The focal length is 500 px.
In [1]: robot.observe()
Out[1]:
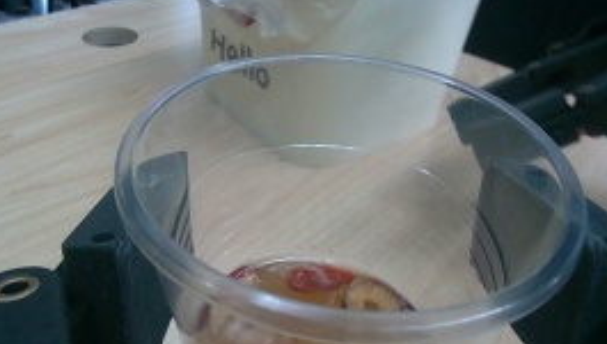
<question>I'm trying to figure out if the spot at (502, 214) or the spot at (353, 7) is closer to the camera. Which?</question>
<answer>The spot at (502, 214).</answer>
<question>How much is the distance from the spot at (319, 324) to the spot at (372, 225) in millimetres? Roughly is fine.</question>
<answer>105 mm.</answer>
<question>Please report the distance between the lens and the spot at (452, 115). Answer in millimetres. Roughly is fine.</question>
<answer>124 mm.</answer>
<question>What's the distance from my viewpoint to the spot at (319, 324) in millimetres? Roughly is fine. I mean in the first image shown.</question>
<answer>61 mm.</answer>
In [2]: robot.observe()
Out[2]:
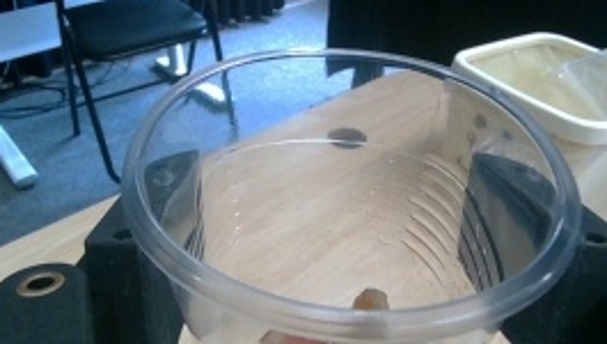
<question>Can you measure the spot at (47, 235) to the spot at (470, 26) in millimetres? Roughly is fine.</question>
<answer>1457 mm.</answer>
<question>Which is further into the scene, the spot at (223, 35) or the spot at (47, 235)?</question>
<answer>The spot at (223, 35).</answer>
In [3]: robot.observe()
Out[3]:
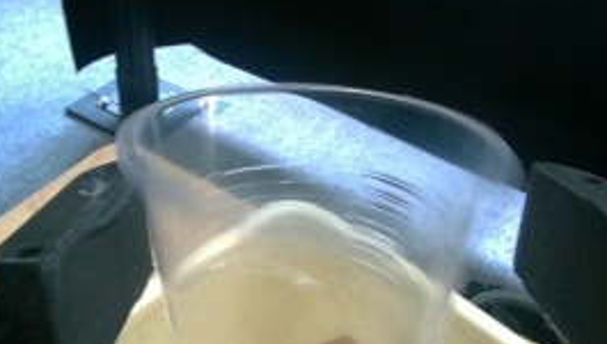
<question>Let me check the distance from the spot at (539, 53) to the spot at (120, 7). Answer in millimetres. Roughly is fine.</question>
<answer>973 mm.</answer>
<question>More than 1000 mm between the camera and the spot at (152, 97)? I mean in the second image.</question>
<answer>Yep.</answer>
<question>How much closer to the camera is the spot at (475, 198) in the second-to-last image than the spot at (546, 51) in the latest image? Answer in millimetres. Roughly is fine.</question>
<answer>880 mm.</answer>
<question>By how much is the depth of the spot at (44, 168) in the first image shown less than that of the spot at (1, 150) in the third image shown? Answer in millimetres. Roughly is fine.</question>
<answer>1018 mm.</answer>
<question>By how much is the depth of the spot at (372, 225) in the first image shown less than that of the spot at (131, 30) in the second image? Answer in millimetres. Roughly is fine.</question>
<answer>1217 mm.</answer>
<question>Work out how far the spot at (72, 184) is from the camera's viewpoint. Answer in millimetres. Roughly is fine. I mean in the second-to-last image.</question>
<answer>1532 mm.</answer>
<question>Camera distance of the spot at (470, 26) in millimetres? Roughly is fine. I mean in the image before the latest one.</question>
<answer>1593 mm.</answer>
